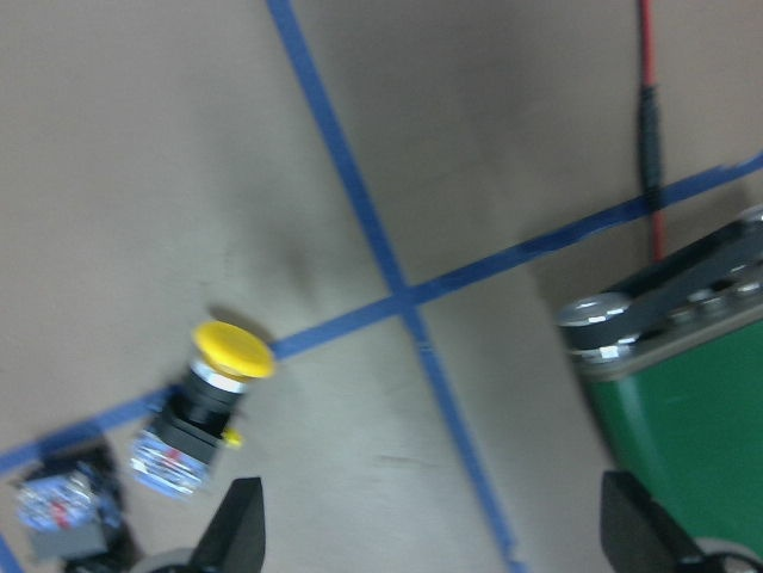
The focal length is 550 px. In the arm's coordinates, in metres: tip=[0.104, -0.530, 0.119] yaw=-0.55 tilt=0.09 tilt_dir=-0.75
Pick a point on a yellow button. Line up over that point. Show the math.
Yellow button: at (231, 349)
Going straight down, the gripper lands at: (390, 370)
Offset right in the picture: about -0.073 m
Offset up in the picture: about 0.020 m
Picture right, in the arm's axes = (cos(yaw), sin(yaw)) = (cos(-0.55), sin(-0.55)) = (0.853, -0.523)
Picture up, in the arm's axes = (-sin(yaw), cos(yaw)) = (0.523, 0.853)
Move = offset right * picture right + offset up * picture up = -0.073 * (0.853, -0.523) + 0.020 * (0.523, 0.853) = (-0.052, 0.055) m
Goal = tip + move = (0.104, -0.530) + (-0.052, 0.055) = (0.052, -0.475) m
Length of the move = sqrt((-0.052)^2 + 0.055^2) = 0.076 m
Already lined up (within 0.02 m)? 0.076 >= 0.02, so no
